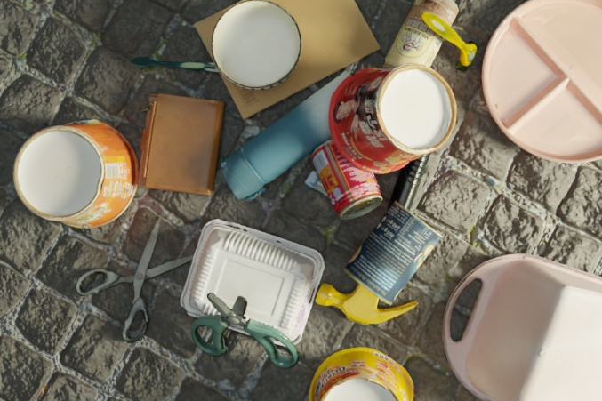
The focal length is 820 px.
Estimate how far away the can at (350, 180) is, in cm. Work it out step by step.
Edge pixels: (326, 141), (366, 213)
Physical size across the view ≈ 10.8 cm
Apparent size = √((366 − 326)² + (213 − 141)²) = 82 px
Distance from the camera = focal length × physical size ÷ apparent size = 820 × 10.8 ÷ 82 = 108.0 cm
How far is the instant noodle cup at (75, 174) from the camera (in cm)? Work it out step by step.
Edge pixels: (13, 173), (136, 173)
Physical size across the view ≈ 16.4 cm
Apparent size = 136 − 13 = 123 px
Distance from the camera = focal length × physical size ÷ apparent size = 820 × 16.4 ÷ 123 = 109.3 cm
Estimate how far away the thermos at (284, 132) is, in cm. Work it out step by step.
Edge pixels: (222, 175), (351, 71)
Physical size across the view ≈ 22.1 cm
Apparent size = √((351 − 222)² + (175 − 71)²) = 166 px
Distance from the camera = focal length × physical size ÷ apparent size = 820 × 22.1 ÷ 166 = 109.2 cm
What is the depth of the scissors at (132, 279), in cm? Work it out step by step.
Edge pixels: (75, 288), (161, 220)
Physical size across the view ≈ 15.0 cm
Apparent size = √((161 − 75)² + (288 − 220)²) = 110 px
Distance from the camera = focal length × physical size ÷ apparent size = 820 × 15.0 ÷ 110 = 111.8 cm
